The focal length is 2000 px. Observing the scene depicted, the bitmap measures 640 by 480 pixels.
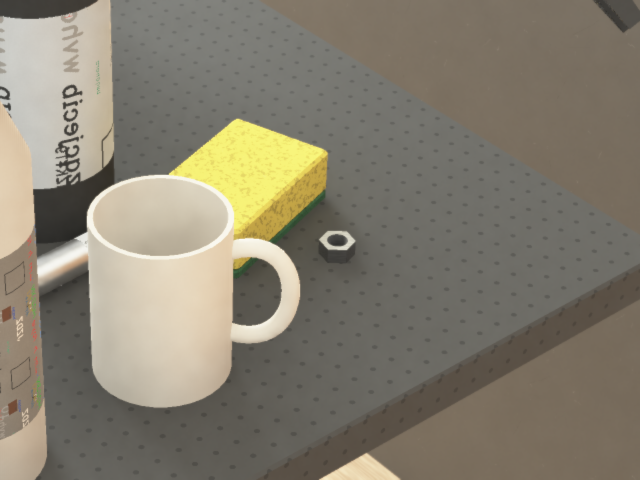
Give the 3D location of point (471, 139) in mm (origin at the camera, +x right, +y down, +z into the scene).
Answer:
(100, -66, 1319)

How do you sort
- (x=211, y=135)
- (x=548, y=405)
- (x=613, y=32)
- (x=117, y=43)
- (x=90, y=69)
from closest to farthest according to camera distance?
(x=90, y=69) → (x=211, y=135) → (x=117, y=43) → (x=613, y=32) → (x=548, y=405)

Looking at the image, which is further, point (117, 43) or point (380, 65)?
point (380, 65)

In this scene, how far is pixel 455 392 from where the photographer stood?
1.14 m

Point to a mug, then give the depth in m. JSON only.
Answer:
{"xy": [173, 299], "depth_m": 1.046}

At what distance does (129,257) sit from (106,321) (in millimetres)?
52

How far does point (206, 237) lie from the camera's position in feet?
3.62

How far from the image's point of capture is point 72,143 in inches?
46.14

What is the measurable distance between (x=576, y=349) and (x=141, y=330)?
90.0cm

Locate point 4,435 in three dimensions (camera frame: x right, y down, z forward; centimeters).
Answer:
(-15.8, 9.8, 100.2)

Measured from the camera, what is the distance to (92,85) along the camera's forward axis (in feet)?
3.81

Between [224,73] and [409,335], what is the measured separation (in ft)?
1.01

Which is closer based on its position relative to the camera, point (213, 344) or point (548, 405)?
point (213, 344)

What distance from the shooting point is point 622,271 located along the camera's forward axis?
120.6cm

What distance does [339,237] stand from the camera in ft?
3.97

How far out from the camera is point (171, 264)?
103.3 cm

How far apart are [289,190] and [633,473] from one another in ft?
2.61

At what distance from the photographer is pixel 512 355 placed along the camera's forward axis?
1161mm
